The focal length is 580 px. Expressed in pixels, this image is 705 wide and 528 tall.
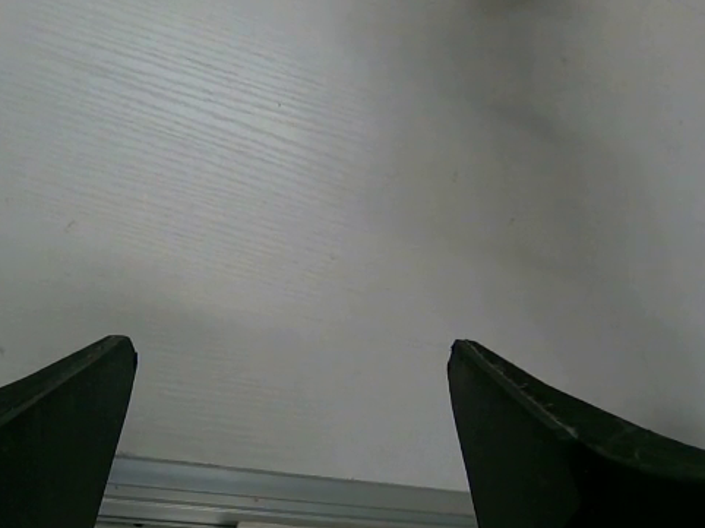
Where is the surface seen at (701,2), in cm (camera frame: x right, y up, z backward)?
(26.4, 19.8, -46.1)

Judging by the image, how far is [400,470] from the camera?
1.199ft

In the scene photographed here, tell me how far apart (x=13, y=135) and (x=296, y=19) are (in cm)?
16.7

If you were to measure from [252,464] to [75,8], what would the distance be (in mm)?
265

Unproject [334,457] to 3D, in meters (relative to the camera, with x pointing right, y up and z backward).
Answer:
(-0.011, -0.118, -0.348)

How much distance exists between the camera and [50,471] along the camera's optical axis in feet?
0.316

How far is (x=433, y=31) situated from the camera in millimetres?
370

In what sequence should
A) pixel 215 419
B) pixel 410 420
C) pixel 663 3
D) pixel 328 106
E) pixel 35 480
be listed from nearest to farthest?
pixel 35 480 < pixel 215 419 < pixel 328 106 < pixel 410 420 < pixel 663 3

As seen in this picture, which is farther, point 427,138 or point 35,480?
point 427,138

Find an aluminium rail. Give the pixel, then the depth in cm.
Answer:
(291, 493), 34.0 cm

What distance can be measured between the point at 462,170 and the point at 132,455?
0.867ft

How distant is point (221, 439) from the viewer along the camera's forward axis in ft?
1.051

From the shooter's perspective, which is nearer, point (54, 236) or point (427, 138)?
point (54, 236)

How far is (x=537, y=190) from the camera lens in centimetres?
40.3

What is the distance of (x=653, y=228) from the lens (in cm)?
44.6

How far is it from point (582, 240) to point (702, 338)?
14.5cm

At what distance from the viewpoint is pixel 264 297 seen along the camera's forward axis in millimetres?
329

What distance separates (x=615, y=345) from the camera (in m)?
0.433
